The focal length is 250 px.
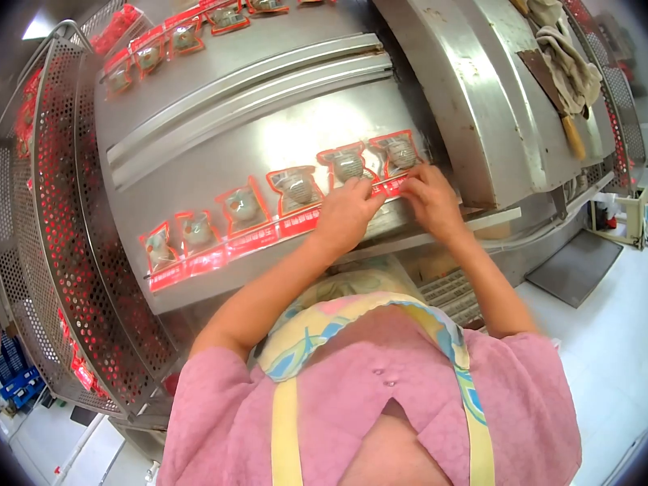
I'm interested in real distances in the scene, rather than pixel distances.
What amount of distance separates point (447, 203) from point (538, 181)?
0.174 metres

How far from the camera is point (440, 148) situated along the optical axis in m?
0.421

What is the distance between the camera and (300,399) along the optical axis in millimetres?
164

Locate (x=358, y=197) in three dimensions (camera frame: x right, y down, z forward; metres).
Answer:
(0.048, -0.062, 0.338)

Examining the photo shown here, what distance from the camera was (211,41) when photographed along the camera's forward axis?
0.358 meters

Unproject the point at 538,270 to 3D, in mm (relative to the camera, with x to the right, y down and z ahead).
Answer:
(1638, 225, 1371)

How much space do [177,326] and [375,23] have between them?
39.75 inches

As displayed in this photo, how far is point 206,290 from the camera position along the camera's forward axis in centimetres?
47.8

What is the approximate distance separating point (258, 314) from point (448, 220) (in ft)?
0.951

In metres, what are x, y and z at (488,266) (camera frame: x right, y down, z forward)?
(0.235, 0.036, 0.302)

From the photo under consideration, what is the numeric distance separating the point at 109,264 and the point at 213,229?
400 millimetres

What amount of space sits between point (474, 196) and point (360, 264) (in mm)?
288

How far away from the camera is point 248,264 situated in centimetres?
48.5

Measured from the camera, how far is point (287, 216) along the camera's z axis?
0.410 metres

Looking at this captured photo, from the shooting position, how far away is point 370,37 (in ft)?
1.135

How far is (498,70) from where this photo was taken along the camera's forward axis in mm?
241

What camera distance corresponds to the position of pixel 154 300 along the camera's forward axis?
45.7 cm
